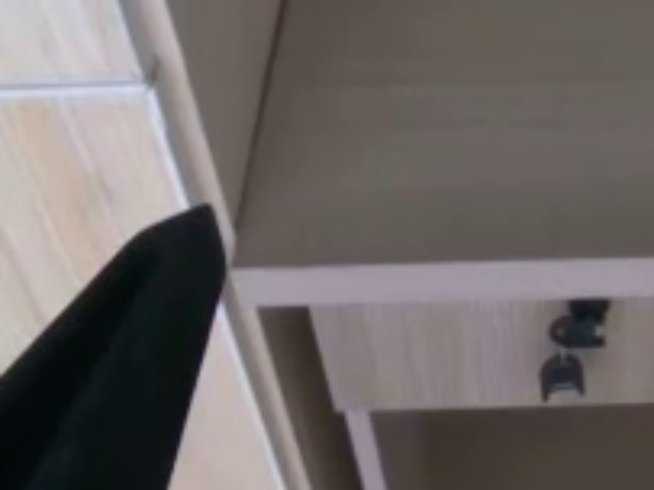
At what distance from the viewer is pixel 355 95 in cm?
60.2

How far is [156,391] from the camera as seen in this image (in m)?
0.115

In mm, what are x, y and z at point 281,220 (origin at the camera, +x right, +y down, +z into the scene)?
(-19, -11, 544)

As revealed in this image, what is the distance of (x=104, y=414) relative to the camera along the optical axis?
0.333 feet

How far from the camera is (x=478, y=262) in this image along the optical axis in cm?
50.7

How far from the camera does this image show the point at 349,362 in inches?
23.38

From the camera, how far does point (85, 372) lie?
0.104 m

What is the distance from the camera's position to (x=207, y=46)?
1.634 feet

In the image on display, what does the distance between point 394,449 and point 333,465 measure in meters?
0.057

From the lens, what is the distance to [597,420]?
43.43 inches

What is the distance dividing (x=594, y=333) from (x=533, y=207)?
0.249 feet

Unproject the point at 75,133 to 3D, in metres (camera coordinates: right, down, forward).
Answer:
(-0.101, -0.045, 0.470)

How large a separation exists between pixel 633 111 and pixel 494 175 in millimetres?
91

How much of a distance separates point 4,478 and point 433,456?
3.389ft

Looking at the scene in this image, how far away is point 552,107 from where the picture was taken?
0.576 metres

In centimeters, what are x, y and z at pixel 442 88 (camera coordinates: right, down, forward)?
(6.8, -8.7, 59.8)
